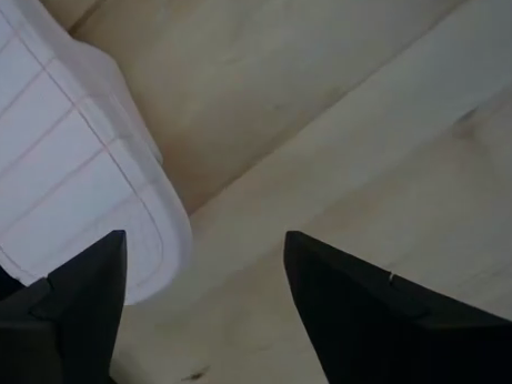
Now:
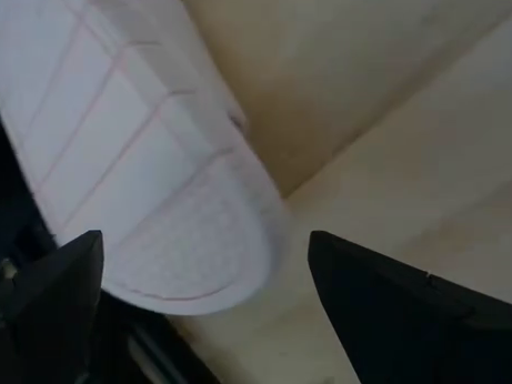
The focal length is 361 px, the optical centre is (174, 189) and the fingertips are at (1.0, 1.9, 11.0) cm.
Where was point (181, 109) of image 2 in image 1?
[125, 148]
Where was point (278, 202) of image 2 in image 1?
[188, 219]
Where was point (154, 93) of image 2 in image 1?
[105, 134]
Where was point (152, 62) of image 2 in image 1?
[105, 111]
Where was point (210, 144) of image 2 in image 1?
[143, 175]
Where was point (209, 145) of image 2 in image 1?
[142, 176]
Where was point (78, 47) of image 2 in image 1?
[38, 88]
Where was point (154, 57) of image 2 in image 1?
[107, 108]
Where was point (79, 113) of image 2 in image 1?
[32, 141]
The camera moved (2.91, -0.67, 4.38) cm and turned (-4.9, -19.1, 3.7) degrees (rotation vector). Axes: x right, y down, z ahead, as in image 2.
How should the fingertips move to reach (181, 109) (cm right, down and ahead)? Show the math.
Match in image 1: (125, 148)
Lens distortion: small
Corrected for the turn = (125, 148) rotated by (4.9, 19.1, -3.7) degrees = (243, 115)
Parallax in x = 243 - 181 = 62 px
Pixels from centre = 243 - 174 = 69 px
Depth = (focal length * move right - pixels from centre * move ahead) / parallax = (361 * 2.91 - 69 * 4.38) / 62 = (1050.51 - 302.22) / 62 = 748.29 / 62 = 12.1 cm
Right of the camera = (x - centre x) * depth / focal length = (181 - 174) * 12.1 / 361 = 0.2 cm
Down from the camera = (y - centre y) * depth / focal length = (109 - 189) * 12.1 / 361 = -2.7 cm
Offset = (right, down, depth) - fingertips = (0.2, -2.7, 12.1) - (1.0, 1.9, 11.0) = (-0.8, -4.6, 1.1) cm
Is that point where the fingertips would close? no
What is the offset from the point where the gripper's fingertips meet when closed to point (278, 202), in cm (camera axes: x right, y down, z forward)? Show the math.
Match in image 1: (188, 219)
Lens distortion: small
Corrected for the turn = (188, 219) rotated by (4.9, 19.1, -3.7) degrees = (316, 184)
Parallax in x = 316 - 278 = 38 px
Pixels from centre = 316 - 174 = 142 px
Depth = (focal length * move right - pixels from centre * move ahead) / parallax = (361 * 2.91 - 142 * 4.38) / 38 = (1050.51 - 621.96) / 38 = 428.55 / 38 = 11.3 cm
Right of the camera = (x - centre x) * depth / focal length = (278 - 174) * 11.3 / 361 = 3.3 cm
Down from the camera = (y - centre y) * depth / focal length = (202 - 189) * 11.3 / 361 = 0.4 cm
Offset = (right, down, depth) - fingertips = (3.3, 0.4, 11.3) - (1.0, 1.9, 11.0) = (2.3, -1.5, 0.3) cm
Is that point where the fingertips would close? maybe
